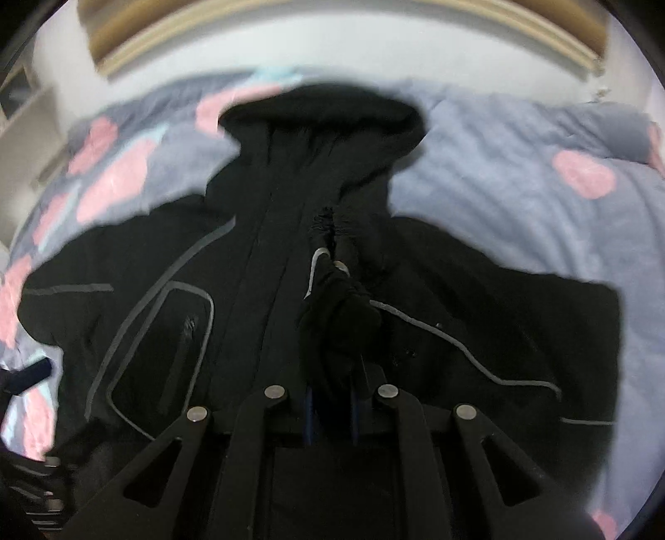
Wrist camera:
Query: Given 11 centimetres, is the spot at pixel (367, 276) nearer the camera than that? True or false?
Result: false
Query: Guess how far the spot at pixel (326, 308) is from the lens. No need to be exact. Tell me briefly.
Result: 9 centimetres.
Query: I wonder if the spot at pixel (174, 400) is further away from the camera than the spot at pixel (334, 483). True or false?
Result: true
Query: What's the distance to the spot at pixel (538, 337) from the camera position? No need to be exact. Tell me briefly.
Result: 16 centimetres, roughly.
